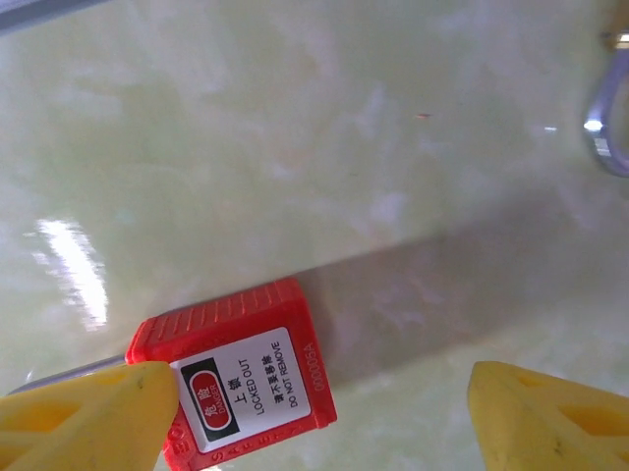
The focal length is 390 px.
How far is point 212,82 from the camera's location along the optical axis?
0.10m

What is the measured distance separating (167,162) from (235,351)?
0.168ft

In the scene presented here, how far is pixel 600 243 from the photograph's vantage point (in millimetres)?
136

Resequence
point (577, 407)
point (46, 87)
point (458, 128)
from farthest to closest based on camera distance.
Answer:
point (458, 128) → point (46, 87) → point (577, 407)

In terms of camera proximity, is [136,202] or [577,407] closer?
[577,407]

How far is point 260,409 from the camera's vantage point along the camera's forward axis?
0.10 meters

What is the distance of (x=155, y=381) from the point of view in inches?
3.38

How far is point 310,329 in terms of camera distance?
0.10 meters

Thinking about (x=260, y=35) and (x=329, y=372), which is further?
(x=329, y=372)

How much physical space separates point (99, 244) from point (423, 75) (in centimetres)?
10.0

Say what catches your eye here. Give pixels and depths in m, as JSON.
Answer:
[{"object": "key", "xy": [247, 377], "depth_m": 0.097}, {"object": "table", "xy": [296, 147], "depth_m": 0.106}, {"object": "padlock", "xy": [611, 118], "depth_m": 0.126}]

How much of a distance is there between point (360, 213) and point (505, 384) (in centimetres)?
5.8

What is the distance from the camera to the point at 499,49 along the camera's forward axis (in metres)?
0.11

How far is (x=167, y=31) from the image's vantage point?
9.3 cm

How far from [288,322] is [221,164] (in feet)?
0.15

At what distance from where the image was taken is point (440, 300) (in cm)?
12.6

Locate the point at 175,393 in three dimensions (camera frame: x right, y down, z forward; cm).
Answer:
(-3.5, 4.0, 9.7)

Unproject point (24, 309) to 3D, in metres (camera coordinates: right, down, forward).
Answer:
(-0.076, 0.019, 0.100)
